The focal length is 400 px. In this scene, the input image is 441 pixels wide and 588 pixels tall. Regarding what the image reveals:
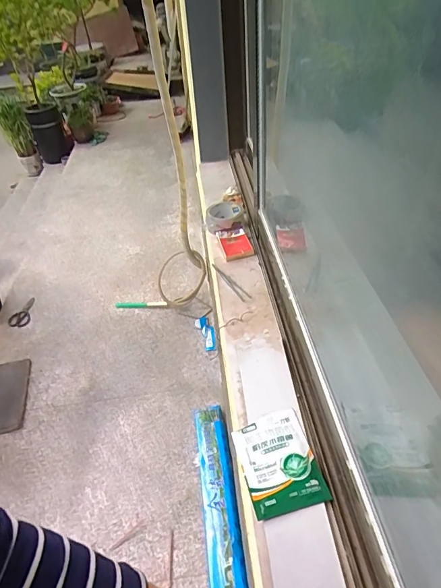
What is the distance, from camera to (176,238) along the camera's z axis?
95.16 inches

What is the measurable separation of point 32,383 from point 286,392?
4.538 ft

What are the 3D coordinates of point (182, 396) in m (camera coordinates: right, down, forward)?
(-0.149, 0.399, 1.582)

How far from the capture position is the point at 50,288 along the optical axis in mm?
2140

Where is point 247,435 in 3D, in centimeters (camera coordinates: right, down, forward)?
(3.8, 20.4, 58.4)

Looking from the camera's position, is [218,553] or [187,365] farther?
[187,365]

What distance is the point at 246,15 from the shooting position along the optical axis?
3.358ft

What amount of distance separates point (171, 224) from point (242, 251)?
5.332ft

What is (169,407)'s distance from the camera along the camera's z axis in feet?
5.091

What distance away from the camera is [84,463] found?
4.642ft

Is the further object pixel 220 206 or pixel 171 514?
pixel 171 514

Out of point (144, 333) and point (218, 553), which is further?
point (144, 333)

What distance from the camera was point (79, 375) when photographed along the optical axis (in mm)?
1700

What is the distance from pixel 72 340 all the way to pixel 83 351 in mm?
107

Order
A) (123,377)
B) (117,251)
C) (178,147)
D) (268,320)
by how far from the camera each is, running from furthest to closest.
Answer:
(117,251), (123,377), (178,147), (268,320)

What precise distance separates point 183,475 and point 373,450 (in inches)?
37.30

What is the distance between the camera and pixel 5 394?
160.9 cm

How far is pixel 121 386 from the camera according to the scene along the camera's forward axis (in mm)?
1648

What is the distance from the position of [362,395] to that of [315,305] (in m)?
0.202

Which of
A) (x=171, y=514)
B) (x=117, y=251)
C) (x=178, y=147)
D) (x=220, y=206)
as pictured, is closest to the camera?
(x=220, y=206)

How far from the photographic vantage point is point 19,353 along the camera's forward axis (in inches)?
72.46

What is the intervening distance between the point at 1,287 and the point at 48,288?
495mm

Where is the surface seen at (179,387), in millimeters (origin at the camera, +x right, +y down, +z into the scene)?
(-166, 373, 1617)
